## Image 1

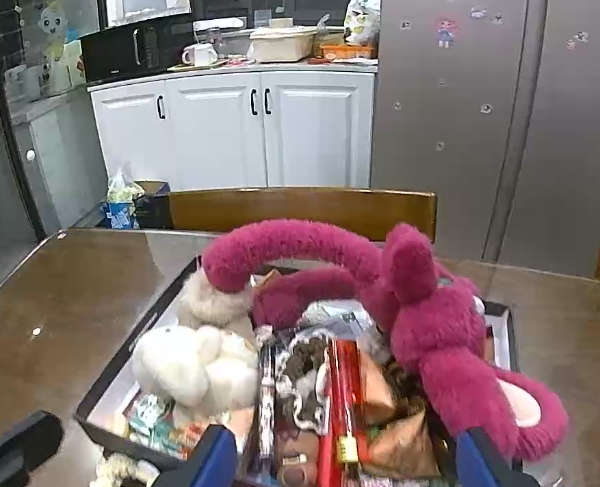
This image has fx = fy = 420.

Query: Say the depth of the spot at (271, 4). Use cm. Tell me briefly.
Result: Roughly 184.9 centimeters from the viewpoint.
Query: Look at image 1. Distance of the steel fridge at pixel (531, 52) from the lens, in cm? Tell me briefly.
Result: Roughly 93.1 centimeters.
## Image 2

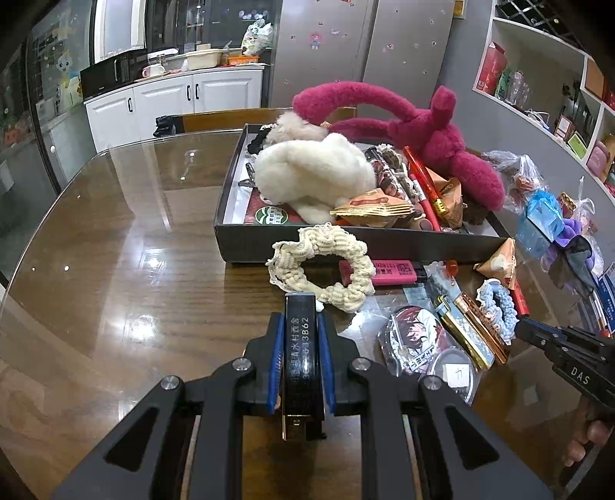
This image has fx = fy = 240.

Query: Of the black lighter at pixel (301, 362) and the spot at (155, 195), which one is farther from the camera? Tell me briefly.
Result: Looks like the spot at (155, 195).
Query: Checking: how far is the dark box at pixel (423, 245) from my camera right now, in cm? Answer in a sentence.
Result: That's 18.3 centimeters.
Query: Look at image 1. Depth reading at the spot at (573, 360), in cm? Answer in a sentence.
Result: The depth is 32.9 centimeters.
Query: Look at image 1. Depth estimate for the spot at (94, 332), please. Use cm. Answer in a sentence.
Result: It's about 40.0 centimeters away.
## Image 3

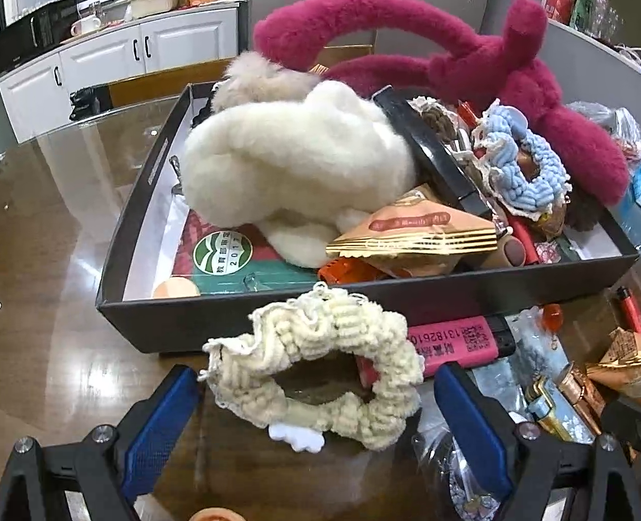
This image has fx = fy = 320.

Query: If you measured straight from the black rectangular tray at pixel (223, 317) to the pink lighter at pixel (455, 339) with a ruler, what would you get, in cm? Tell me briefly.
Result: 9.6 centimeters
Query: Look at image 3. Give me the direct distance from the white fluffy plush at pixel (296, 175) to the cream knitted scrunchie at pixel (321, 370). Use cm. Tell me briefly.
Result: Roughly 7.8 centimeters.
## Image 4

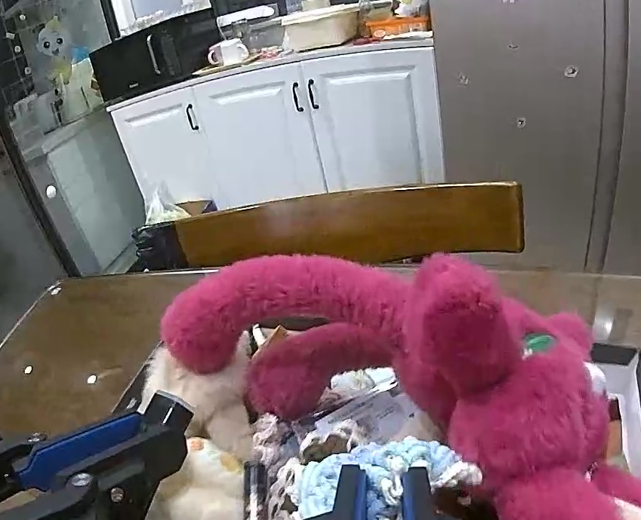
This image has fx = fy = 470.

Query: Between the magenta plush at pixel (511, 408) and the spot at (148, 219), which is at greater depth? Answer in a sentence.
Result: The spot at (148, 219), it's more distant.
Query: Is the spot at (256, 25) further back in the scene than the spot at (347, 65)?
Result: yes
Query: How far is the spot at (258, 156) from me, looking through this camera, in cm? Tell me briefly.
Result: 174.6 centimeters from the camera.
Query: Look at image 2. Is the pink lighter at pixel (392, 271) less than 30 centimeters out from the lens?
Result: yes
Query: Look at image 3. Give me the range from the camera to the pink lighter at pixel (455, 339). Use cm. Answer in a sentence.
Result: It's about 12.6 centimeters away.
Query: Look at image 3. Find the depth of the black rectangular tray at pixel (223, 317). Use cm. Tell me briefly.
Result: Around 10.1 centimeters.
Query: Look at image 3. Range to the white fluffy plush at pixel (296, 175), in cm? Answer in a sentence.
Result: The camera is 10.8 centimeters from the white fluffy plush at pixel (296, 175).
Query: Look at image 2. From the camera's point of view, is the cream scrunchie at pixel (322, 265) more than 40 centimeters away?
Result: no
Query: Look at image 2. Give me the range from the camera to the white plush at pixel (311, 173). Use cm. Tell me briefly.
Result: Somewhere near 16.8 centimeters.
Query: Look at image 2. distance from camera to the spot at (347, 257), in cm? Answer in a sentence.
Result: It's about 15.2 centimeters away.
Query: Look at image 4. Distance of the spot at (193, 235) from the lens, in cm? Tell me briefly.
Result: Looks like 54.9 centimeters.
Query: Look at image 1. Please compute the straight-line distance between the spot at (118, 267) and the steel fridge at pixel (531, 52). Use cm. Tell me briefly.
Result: About 109.4 centimeters apart.
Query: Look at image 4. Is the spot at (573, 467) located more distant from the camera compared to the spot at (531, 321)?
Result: no
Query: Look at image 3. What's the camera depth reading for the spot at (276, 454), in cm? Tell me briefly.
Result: Roughly 10.2 centimeters.
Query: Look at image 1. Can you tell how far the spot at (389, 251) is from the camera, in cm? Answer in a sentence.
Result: It's roughly 23.3 centimeters from the lens.
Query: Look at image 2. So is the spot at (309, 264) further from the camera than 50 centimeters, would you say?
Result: no
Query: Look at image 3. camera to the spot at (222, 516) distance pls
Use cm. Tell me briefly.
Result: Close to 7.7 centimeters.
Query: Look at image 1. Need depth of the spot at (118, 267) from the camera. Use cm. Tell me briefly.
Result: 49.9 centimeters.
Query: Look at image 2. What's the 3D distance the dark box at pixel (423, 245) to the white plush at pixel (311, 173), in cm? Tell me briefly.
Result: Around 11.0 centimeters, point to point.
